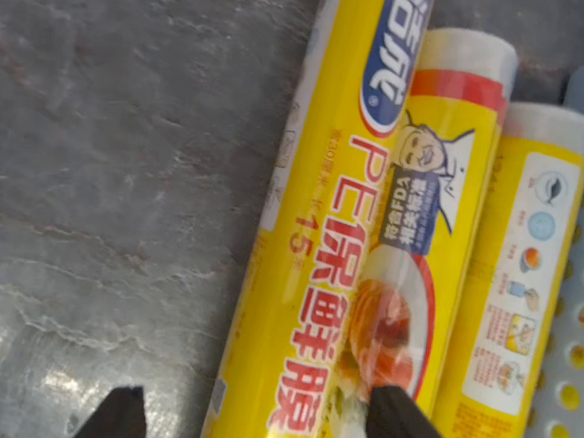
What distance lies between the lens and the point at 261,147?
0.173 m

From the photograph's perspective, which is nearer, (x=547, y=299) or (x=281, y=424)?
(x=281, y=424)

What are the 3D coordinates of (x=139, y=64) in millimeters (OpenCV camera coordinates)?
(-56, -54, 152)

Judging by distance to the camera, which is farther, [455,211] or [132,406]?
[455,211]

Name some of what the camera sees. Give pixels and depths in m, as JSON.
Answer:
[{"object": "outermost yellow roll", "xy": [328, 217], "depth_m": 0.145}]

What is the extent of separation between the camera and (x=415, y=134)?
161 mm

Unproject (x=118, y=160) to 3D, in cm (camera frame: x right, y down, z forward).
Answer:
(-6.4, -2.0, 15.4)

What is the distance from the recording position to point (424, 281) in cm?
15.9

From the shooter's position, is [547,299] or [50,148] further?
[547,299]

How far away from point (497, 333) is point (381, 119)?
8.8cm

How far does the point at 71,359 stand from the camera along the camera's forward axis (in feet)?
0.522

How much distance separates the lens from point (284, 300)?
0.146 meters

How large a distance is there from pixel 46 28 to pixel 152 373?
125 mm

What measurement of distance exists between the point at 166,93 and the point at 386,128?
0.080 meters

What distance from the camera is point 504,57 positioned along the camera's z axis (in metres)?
0.160

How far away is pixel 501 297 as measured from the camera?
0.176 meters

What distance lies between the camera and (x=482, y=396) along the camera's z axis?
0.177m

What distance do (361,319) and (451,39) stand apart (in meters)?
0.099
